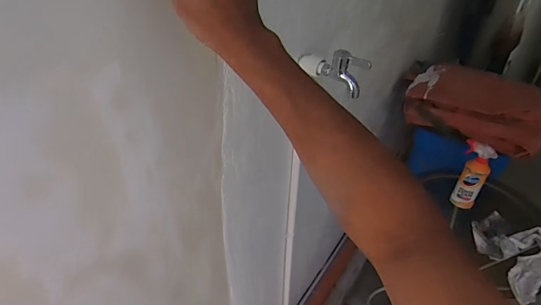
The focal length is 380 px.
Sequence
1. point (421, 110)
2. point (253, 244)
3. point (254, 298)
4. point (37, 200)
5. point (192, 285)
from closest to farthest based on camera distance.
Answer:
point (37, 200) < point (192, 285) < point (253, 244) < point (254, 298) < point (421, 110)

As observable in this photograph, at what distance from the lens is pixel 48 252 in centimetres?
43.1

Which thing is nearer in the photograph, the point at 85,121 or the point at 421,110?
the point at 85,121

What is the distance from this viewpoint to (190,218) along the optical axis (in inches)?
24.65

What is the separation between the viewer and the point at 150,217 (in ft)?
1.78

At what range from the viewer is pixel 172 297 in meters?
0.69

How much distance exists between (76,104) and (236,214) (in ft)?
1.42

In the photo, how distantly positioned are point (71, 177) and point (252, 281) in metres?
0.68

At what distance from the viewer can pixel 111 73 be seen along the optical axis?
399 mm

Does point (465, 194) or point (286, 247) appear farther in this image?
point (465, 194)

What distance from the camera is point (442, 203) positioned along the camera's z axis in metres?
1.41

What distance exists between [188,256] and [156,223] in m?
0.15

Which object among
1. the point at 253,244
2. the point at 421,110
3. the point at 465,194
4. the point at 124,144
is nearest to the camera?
the point at 124,144

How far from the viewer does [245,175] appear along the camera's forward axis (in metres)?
0.72

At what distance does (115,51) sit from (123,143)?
106mm

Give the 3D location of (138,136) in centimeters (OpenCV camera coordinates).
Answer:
(-15.7, -2.0, 45.1)

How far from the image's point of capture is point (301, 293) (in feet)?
4.95

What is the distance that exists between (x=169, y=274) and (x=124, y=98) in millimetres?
353

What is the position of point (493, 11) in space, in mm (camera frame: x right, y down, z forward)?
(987, -621, 1673)

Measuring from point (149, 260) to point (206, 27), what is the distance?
1.267 ft

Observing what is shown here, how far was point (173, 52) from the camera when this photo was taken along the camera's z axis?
0.45 metres

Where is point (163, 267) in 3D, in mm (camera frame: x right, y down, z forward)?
(-175, 188, 619)

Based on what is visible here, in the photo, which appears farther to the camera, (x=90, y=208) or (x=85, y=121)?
(x=90, y=208)
